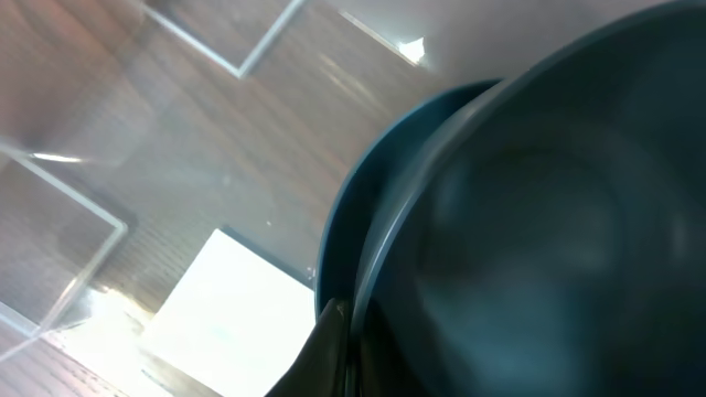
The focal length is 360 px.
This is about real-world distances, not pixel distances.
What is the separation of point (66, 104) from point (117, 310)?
0.375 feet

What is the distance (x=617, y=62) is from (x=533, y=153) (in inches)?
1.41

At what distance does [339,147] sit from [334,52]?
0.186 feet

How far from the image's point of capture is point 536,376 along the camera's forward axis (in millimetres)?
138

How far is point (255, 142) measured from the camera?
20.1cm

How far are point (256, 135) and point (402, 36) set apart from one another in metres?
0.106

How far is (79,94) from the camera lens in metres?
0.193

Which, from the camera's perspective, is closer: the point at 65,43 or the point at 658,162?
the point at 658,162

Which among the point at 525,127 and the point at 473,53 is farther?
the point at 473,53

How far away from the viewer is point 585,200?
0.433 feet

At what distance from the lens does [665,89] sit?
0.116m

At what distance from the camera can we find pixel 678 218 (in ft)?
0.436

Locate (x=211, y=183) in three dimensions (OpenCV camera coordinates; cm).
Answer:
(-7.6, -0.7, 19.7)

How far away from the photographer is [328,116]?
20.5 cm

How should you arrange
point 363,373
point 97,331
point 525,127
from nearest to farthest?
point 363,373, point 525,127, point 97,331

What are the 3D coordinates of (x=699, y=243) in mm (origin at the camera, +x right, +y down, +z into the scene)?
(131, 17, 133)

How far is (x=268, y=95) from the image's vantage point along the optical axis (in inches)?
8.01
